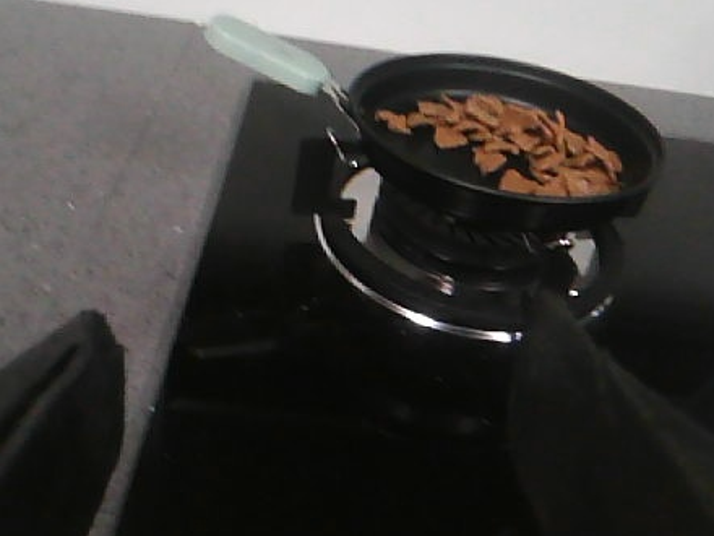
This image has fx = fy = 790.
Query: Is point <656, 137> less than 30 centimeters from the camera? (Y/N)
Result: N
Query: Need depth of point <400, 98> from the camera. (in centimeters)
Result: Approximately 45.8 centimeters
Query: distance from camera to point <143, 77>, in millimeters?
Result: Approximately 571 millimeters
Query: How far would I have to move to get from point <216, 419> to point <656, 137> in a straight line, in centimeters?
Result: Approximately 26.4 centimeters
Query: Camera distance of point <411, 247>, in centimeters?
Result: Approximately 42.5 centimeters
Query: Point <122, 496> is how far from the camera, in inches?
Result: Approximately 12.2 inches
